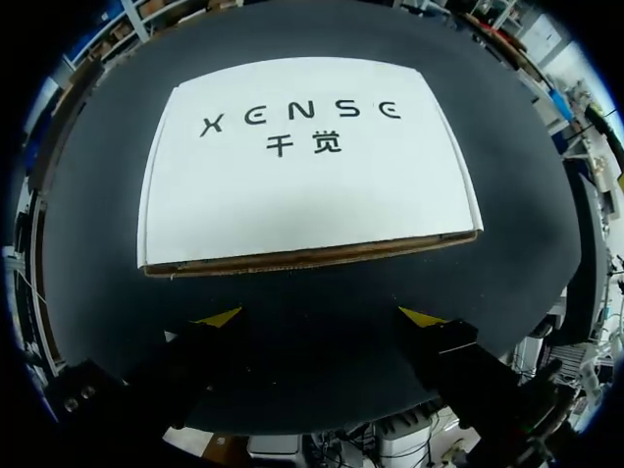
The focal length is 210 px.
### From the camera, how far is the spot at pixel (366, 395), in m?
Roughly 0.112 m.

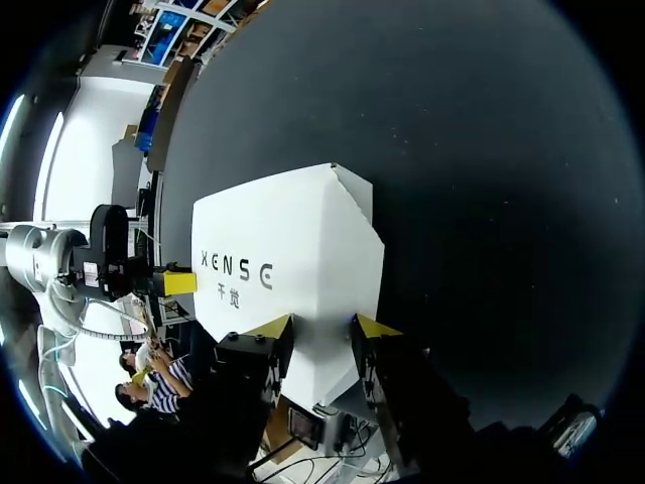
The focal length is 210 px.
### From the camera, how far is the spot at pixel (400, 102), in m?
Roughly 0.111 m.

